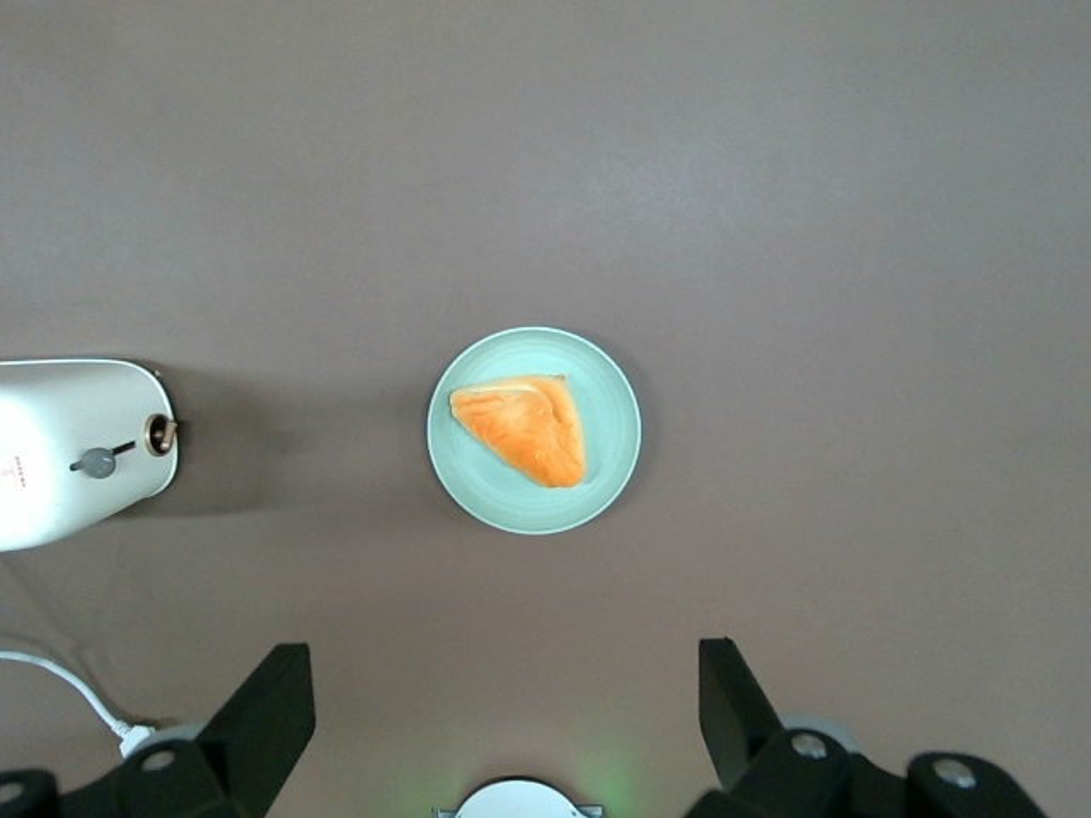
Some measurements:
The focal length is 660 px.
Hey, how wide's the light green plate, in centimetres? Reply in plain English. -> Something like 20.1 centimetres.
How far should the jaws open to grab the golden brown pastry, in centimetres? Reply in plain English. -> It measures about 10.0 centimetres.
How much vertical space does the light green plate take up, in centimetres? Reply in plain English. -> I'd say 1.6 centimetres.
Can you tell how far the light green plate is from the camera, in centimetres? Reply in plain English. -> Somewhere near 63.9 centimetres.
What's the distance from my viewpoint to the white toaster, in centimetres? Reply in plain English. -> About 50.5 centimetres from the camera.
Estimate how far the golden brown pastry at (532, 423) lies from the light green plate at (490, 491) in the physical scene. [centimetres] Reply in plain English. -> 9.1 centimetres
